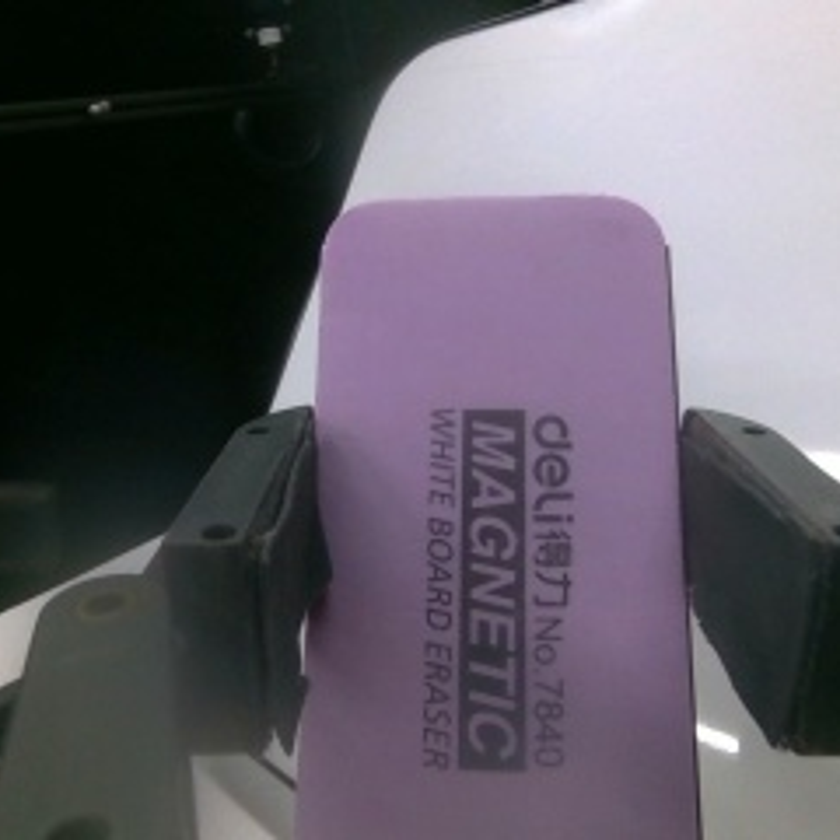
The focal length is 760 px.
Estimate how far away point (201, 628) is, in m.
0.072
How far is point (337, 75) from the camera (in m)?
1.395
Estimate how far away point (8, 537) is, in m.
0.210
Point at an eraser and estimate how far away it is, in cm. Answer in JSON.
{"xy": [498, 715], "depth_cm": 9.1}
